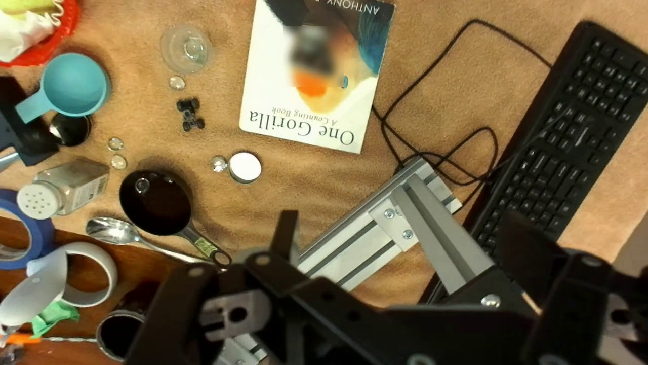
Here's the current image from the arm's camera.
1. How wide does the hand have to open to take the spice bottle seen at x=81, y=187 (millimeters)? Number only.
55
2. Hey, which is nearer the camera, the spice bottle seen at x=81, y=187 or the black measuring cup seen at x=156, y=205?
spice bottle
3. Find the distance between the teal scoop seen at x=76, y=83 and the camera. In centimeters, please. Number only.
45
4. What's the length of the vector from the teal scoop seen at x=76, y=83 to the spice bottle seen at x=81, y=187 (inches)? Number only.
5
